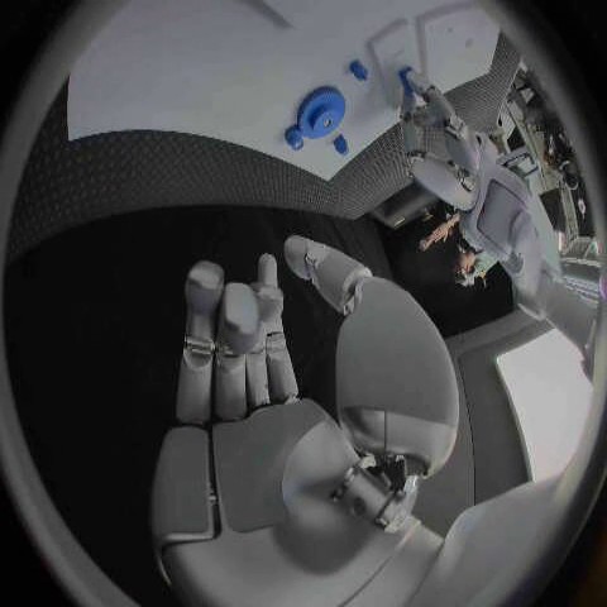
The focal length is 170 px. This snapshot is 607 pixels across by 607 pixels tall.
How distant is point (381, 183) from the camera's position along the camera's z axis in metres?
0.454

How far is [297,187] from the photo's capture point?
0.310 metres

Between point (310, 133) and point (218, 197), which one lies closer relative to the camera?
point (310, 133)

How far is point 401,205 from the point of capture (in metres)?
1.339

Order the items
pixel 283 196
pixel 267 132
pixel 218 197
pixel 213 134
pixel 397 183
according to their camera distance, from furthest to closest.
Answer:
pixel 397 183 → pixel 283 196 → pixel 218 197 → pixel 267 132 → pixel 213 134

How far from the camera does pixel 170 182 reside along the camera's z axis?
0.148 m

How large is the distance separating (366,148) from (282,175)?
16.8 cm

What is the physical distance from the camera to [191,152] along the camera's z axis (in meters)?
0.134

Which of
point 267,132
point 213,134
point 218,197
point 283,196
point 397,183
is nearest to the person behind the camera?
point 213,134

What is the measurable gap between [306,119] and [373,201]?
55.5 cm

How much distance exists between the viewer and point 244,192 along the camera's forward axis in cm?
24.9

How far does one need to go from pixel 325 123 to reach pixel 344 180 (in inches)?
8.74

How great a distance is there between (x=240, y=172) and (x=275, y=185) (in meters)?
0.079

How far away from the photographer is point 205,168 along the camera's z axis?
0.540 feet

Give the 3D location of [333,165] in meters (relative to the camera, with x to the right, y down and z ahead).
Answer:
(0.065, -0.206, 0.276)

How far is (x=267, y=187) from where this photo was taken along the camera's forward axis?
0.267 meters

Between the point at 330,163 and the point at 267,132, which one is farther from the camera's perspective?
the point at 330,163

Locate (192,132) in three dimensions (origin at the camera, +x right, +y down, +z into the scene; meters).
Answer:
(-0.100, -0.130, 0.113)

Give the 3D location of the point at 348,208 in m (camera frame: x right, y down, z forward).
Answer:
(0.177, -0.270, 0.557)

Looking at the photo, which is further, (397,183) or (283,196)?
(397,183)

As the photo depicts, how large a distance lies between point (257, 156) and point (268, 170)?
3.8 cm

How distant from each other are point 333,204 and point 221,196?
0.341 m

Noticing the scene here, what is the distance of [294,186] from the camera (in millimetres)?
299
